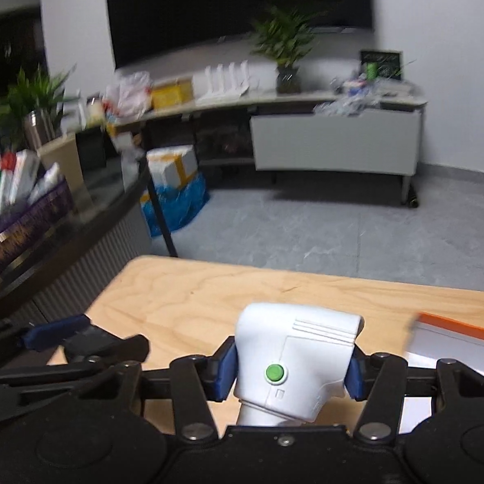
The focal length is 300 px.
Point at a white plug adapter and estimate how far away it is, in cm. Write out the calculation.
Pixel: (301, 351)
Opposite edges: (237, 362), (347, 370)
Span in pixels = √((347 - 237)² + (370 - 362)²) = 110 px
Physical span ≈ 4.3 cm
Depth = focal length × physical span / span in pixels = 300 × 4.3 / 110 = 11.7 cm
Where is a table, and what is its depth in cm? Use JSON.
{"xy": [202, 294], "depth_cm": 31.9}
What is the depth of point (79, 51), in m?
1.200
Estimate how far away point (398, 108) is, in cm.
93.7
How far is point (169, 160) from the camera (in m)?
1.058
